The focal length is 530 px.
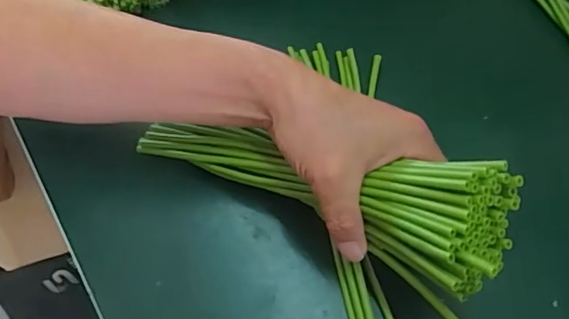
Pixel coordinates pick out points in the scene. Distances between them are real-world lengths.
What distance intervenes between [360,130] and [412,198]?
2.05 inches

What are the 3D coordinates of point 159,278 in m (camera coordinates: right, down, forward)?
(-0.086, 0.083, 0.369)

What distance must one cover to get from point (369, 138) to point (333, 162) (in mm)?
26

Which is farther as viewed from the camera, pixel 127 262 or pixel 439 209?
pixel 127 262

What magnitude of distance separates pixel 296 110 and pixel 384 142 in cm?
5.6

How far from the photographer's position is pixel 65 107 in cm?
36.5

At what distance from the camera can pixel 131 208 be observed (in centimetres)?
39.7

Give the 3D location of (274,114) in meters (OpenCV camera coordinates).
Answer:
(-0.006, -0.027, 0.327)

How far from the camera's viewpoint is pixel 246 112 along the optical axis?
0.347 meters

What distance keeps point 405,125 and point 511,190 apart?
0.239ft

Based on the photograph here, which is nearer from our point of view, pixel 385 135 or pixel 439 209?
pixel 439 209

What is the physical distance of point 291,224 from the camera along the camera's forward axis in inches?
15.05

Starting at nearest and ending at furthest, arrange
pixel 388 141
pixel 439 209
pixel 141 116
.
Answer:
pixel 439 209
pixel 388 141
pixel 141 116

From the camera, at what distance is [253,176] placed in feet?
1.241

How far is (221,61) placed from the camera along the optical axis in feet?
1.097

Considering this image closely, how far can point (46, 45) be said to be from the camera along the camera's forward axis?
344 millimetres

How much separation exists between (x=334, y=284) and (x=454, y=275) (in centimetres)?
10.5

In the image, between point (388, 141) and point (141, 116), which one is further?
point (141, 116)

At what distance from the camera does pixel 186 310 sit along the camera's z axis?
359mm

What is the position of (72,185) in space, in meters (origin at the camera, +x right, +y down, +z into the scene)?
(-0.159, 0.019, 0.403)

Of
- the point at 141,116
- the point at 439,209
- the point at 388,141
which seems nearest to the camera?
the point at 439,209

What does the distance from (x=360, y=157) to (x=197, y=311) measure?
15.2 cm

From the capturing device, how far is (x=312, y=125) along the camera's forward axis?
31.4 centimetres
